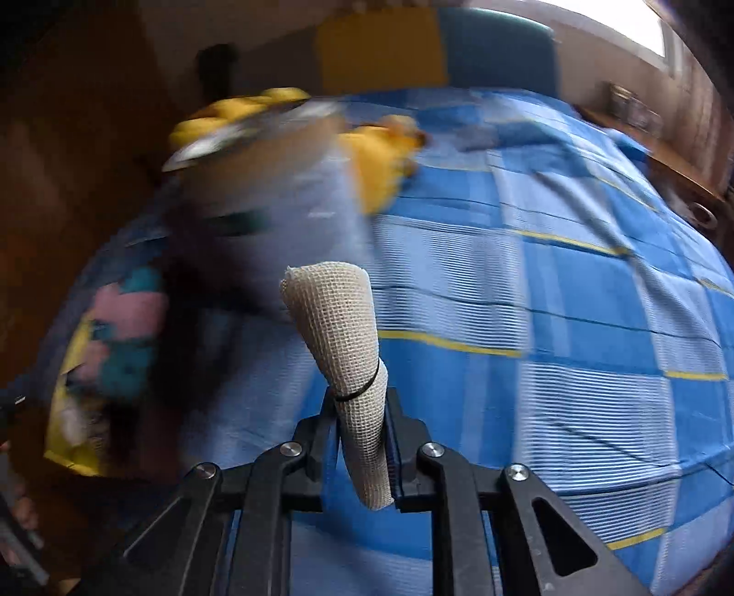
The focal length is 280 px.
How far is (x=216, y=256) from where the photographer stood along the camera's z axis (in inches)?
10.23

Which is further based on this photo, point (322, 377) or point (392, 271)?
point (392, 271)

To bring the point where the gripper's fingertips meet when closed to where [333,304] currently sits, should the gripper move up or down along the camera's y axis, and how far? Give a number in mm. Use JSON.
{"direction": "up", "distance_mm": 42}

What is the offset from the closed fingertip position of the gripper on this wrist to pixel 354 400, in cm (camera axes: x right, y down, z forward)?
(-0.3, -0.8, -3.1)

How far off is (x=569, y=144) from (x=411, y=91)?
1.598 feet

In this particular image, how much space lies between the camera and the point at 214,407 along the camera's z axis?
213 millimetres

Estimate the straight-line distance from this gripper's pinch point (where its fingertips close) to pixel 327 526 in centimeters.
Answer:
10.4

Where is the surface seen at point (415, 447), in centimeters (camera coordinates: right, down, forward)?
(1.7, 4.0, 8.0)

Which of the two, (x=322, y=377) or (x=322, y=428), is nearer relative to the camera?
(x=322, y=428)

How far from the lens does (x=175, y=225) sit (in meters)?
0.21

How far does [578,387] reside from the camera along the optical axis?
0.17 meters

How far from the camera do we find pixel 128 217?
0.83 metres

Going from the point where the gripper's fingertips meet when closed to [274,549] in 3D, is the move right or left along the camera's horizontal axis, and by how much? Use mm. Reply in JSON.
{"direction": "left", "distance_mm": 19}

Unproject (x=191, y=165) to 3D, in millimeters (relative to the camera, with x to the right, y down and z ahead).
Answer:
(-103, -95, 131)

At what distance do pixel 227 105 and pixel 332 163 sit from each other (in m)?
0.18

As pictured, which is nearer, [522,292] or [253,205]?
[253,205]

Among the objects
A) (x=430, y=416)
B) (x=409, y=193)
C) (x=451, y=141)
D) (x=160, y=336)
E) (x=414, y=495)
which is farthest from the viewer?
(x=451, y=141)

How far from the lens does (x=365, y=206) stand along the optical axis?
28.1cm

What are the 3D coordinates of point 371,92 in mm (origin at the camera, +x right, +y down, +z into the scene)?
(32, -654, 614)

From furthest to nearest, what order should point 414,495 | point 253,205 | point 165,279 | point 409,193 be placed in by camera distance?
point 409,193
point 165,279
point 253,205
point 414,495

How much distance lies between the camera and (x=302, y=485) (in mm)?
67

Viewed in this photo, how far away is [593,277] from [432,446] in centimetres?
27.9

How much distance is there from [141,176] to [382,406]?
1.40 meters

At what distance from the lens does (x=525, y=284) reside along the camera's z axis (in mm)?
234

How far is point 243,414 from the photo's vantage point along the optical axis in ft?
0.67

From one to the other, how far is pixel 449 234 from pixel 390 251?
0.07 meters

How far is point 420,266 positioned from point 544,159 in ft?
1.07
